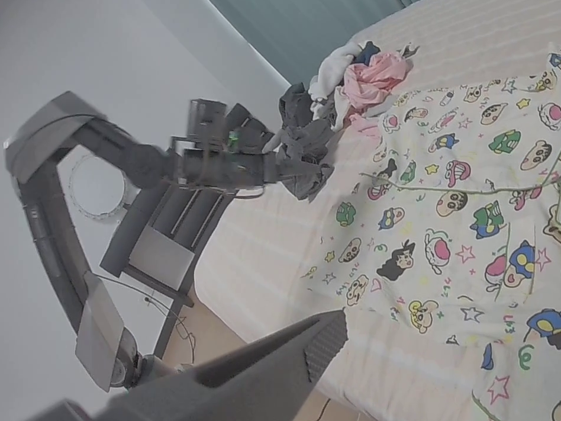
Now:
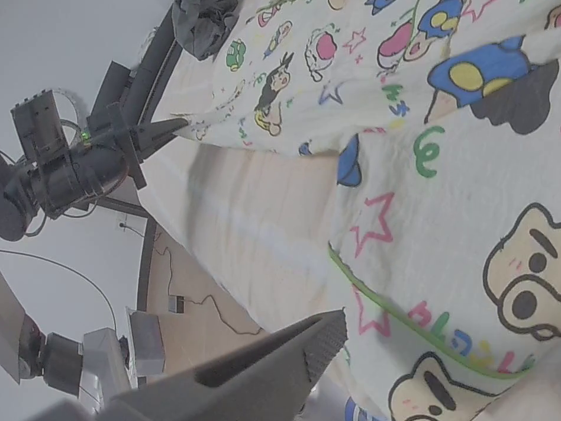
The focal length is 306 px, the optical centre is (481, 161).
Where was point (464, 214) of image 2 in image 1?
[543, 388]
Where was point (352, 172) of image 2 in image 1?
[489, 363]
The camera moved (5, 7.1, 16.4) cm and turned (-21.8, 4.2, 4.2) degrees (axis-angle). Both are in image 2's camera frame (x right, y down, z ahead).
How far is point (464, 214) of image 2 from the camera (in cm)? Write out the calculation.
Same point in image 1: (543, 388)
Lens distortion: too large to triangulate
Estimated depth ≈ 11.0 cm
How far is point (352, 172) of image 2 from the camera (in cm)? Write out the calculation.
Same point in image 1: (489, 363)
Lens distortion: too large to triangulate
Estimated depth ≈ 13.2 cm
